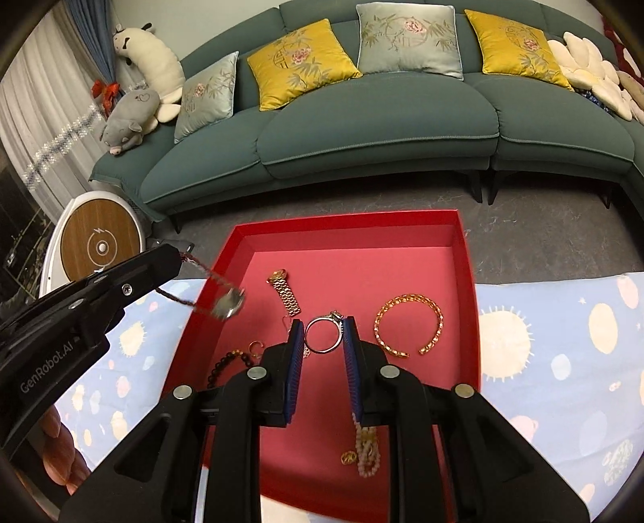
distance from camera to the point at (507, 142)?
[A] 469 mm
[B] 945 mm
[C] 1907 mm
[D] 232 mm
Answer: A
distance from camera to the point at (226, 121)?
[A] 1371 mm
[B] 352 mm
[C] 871 mm
[D] 554 mm
Answer: C
distance from camera to the point at (183, 389)?
[A] 43 mm
[B] 18 mm
[C] 66 mm
[D] 28 mm
Answer: C
